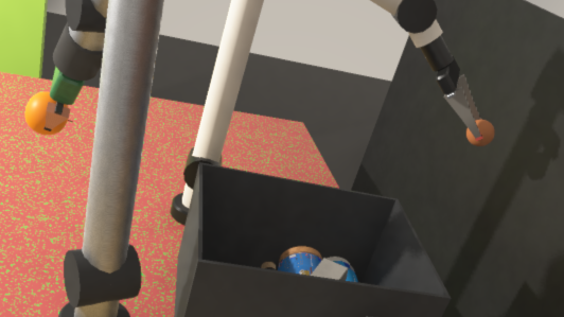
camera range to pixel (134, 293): 90 cm
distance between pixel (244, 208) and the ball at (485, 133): 52 cm
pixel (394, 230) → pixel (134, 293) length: 52 cm
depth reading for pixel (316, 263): 104 cm
